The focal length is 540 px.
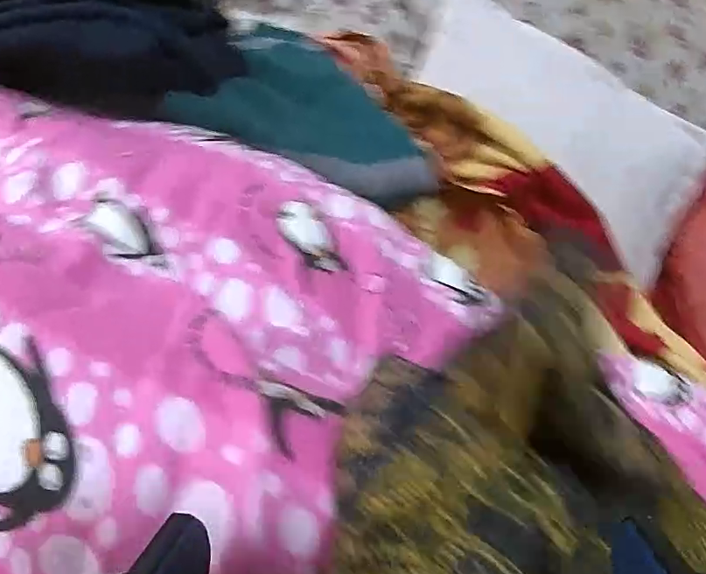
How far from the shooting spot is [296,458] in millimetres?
141

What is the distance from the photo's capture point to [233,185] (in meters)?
0.29

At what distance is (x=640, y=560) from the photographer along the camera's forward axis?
8.2cm

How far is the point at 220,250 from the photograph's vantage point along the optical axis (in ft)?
0.83

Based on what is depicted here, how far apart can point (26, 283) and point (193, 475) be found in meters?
0.09

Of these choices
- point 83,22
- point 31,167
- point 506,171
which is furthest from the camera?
point 506,171

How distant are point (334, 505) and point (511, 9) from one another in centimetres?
67.9

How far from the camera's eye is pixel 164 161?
28.6 centimetres

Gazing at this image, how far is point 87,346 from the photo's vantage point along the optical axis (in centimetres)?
14.0

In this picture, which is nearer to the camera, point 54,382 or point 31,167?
point 54,382

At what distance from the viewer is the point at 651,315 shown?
492mm

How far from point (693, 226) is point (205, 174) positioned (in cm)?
64.1

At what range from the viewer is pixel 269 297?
0.24m

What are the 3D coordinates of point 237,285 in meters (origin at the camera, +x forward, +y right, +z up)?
(0.243, -0.053, 0.001)

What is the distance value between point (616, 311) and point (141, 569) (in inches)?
19.62

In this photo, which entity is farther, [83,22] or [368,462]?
[83,22]

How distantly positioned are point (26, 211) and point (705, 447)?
458 millimetres

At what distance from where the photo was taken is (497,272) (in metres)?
0.50

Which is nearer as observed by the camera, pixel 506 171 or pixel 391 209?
pixel 391 209

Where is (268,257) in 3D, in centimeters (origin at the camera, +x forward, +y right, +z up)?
(26.3, -4.2, 1.5)

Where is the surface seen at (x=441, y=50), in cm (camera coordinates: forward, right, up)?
(59.3, 9.7, 28.5)

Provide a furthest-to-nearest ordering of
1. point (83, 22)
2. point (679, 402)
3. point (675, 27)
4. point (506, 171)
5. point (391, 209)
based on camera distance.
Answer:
point (675, 27), point (506, 171), point (391, 209), point (679, 402), point (83, 22)

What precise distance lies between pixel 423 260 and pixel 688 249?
1.620 feet
